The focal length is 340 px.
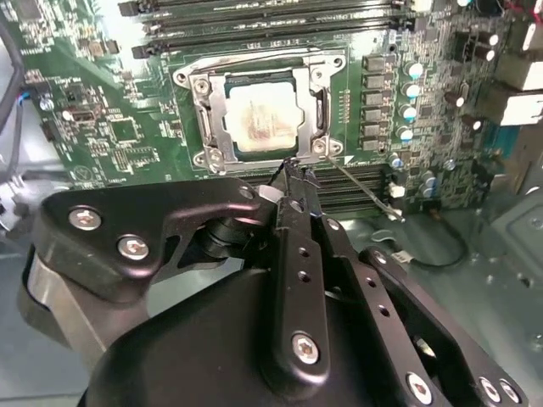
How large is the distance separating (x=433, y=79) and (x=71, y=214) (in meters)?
0.212

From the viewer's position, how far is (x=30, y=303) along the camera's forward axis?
0.075 meters

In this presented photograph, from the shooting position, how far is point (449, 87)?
0.682 feet

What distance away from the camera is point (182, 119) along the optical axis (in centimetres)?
21.7

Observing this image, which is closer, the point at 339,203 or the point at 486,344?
the point at 486,344

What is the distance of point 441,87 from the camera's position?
0.209 meters

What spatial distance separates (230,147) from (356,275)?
14.8cm

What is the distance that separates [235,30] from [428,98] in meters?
0.126

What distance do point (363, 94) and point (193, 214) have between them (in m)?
0.158

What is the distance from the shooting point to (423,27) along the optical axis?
0.173 m

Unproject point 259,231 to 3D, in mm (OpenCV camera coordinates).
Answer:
(-4, 10, 112)

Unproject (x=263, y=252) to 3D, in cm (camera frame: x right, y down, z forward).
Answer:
(-0.2, 1.5, 10.3)

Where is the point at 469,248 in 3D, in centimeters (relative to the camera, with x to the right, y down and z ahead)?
(13.5, 3.2, 22.6)

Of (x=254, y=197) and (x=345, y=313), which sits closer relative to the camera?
(x=345, y=313)

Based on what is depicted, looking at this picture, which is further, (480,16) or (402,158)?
(402,158)

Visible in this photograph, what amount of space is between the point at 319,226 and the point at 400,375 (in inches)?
2.47

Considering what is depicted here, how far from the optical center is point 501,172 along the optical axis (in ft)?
0.720

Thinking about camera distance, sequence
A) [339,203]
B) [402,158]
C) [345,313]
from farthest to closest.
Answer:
[339,203] > [402,158] > [345,313]

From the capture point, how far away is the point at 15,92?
0.182m

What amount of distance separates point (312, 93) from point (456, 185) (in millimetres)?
133

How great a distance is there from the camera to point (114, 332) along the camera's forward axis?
0.207ft

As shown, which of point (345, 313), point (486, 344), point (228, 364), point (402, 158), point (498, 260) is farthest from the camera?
point (402, 158)

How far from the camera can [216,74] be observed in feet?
0.650
